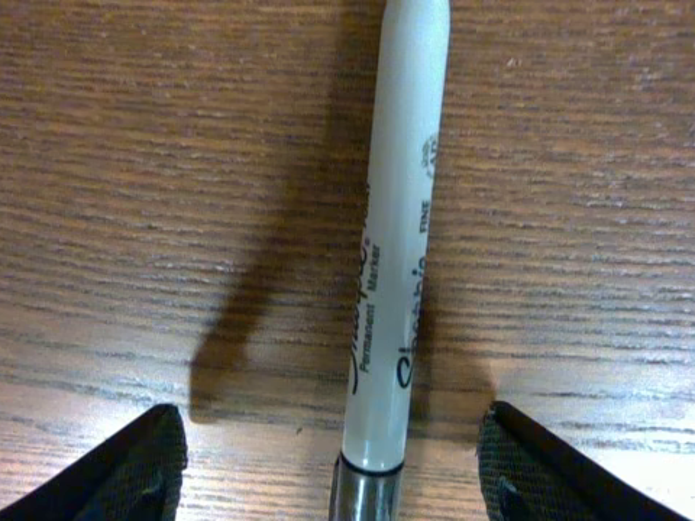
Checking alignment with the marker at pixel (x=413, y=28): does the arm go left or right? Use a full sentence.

Relative to the gripper, the marker at pixel (x=413, y=28) is on the right.

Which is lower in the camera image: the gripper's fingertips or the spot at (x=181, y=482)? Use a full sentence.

In the camera image, the spot at (x=181, y=482) appears lower than the gripper's fingertips.

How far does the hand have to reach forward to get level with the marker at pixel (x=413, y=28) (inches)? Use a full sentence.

Looking down the gripper's axis, the fingertips are behind the marker at pixel (x=413, y=28) by 0.5 inches.

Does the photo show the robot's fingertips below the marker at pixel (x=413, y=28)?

Yes.

